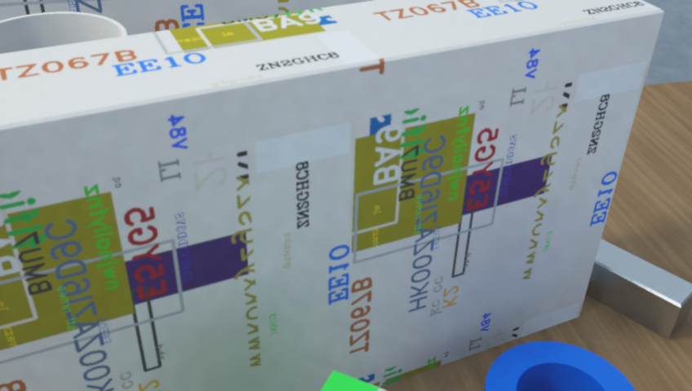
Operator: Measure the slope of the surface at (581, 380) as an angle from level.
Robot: 90 deg.
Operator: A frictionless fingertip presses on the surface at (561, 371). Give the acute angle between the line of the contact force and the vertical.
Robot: 90 deg.
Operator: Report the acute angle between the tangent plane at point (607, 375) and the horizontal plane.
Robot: 0 deg.
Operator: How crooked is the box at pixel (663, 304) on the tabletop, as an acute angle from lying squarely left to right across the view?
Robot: 45 deg.
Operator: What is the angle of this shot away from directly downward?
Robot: 55 deg.
